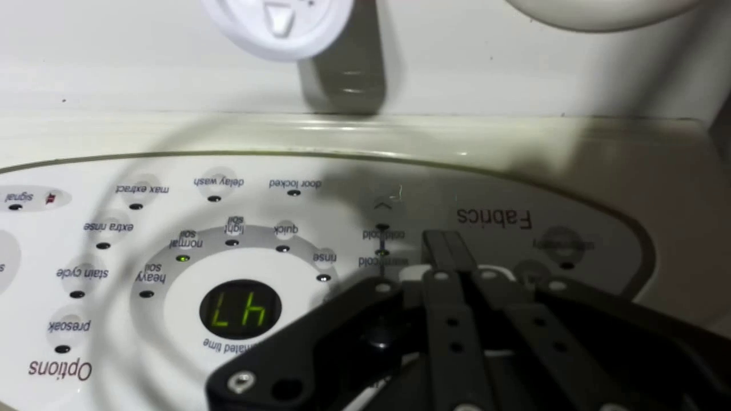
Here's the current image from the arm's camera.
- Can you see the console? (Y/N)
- Y
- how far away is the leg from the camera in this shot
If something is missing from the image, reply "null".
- null
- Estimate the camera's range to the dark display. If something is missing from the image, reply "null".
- 175 mm
